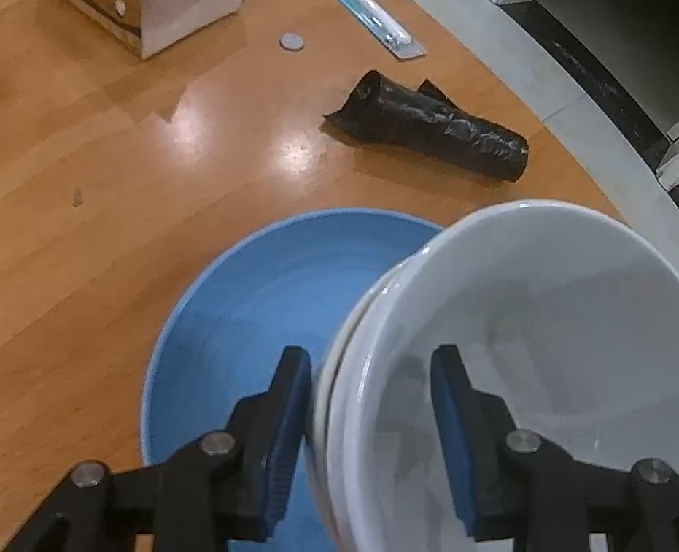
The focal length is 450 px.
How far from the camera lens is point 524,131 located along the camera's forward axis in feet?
1.124

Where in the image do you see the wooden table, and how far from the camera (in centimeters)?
(11, 260), 19.7 centimeters

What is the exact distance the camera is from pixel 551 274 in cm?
13.9

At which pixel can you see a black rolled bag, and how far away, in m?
[434,128], 0.268 m

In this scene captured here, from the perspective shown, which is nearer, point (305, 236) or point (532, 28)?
point (305, 236)

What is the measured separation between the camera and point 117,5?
228 millimetres

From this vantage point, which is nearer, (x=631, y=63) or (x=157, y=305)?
(x=157, y=305)

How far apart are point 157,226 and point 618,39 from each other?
2.191 meters

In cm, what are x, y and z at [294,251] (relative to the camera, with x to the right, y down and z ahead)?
(-2.1, -1.1, 20.5)

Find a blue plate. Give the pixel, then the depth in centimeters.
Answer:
(259, 304), 20.4 centimeters

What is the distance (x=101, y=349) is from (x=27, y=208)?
96 millimetres

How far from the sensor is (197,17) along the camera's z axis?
272 mm

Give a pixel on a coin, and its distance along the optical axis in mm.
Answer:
(292, 41), 307 mm

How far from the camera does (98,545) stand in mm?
55

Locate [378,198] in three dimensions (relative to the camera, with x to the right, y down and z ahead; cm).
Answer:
(2.4, -4.8, 27.5)

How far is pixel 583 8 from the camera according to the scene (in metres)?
1.590

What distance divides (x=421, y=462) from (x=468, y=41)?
4.457 feet

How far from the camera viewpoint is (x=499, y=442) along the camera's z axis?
7.7cm

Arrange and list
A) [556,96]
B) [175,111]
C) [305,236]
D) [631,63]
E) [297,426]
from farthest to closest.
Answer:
1. [631,63]
2. [556,96]
3. [175,111]
4. [305,236]
5. [297,426]

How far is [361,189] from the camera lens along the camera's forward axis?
274mm

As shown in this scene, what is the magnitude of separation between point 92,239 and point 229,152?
9.7 centimetres
